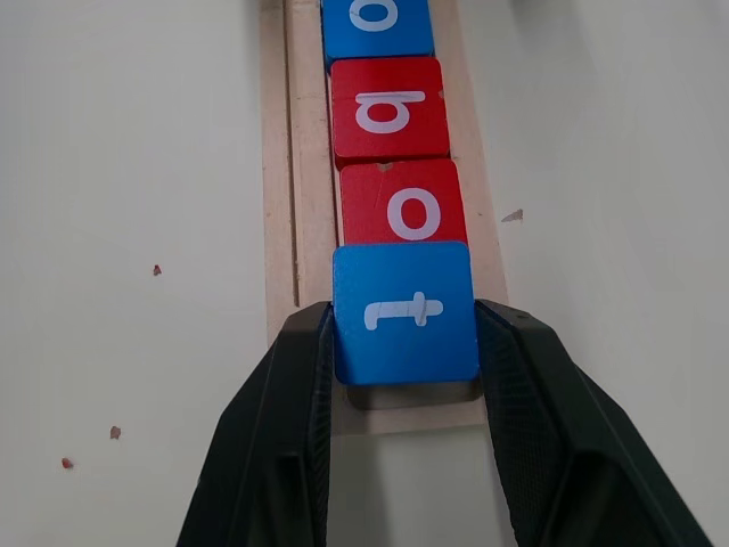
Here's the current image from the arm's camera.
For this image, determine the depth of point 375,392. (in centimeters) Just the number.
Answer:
10.0
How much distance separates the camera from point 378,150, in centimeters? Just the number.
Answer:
10.5
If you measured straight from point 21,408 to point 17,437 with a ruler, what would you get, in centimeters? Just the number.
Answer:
0.6
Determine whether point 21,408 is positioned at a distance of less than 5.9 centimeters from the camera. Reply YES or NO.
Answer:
NO
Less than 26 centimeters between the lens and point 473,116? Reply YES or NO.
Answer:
YES
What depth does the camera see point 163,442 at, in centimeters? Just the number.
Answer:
10.1
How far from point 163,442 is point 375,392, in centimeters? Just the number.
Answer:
4.9
